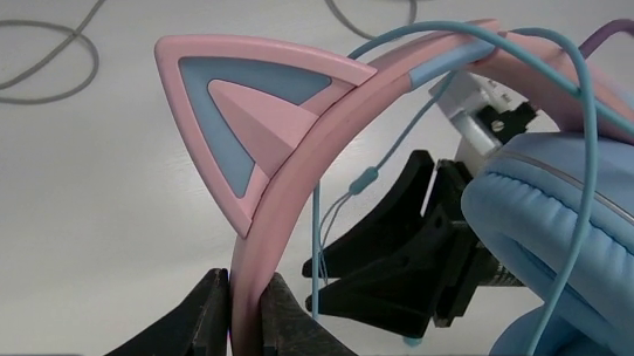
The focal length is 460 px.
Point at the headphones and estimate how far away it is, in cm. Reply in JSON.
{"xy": [266, 110], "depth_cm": 11.1}
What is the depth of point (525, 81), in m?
0.123
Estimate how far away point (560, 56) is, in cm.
11.9
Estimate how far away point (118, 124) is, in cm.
46.1
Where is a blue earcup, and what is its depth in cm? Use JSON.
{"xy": [521, 204], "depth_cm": 12.8}
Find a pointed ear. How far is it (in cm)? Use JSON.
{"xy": [245, 96], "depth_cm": 11.0}
